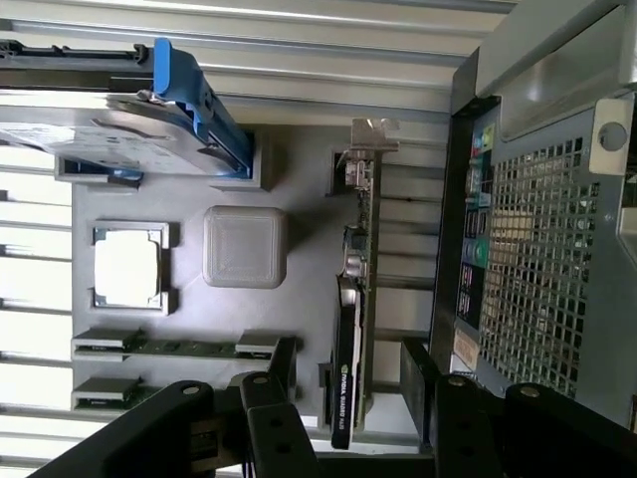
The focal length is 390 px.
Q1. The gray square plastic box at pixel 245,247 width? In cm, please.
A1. 2.9

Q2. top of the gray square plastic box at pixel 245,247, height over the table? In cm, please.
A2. 14.5

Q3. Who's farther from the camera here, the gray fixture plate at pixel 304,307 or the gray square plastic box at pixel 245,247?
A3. gray fixture plate

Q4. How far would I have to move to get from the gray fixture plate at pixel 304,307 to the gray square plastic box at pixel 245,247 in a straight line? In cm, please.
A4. 15.2

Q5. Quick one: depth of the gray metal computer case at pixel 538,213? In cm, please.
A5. 17.7

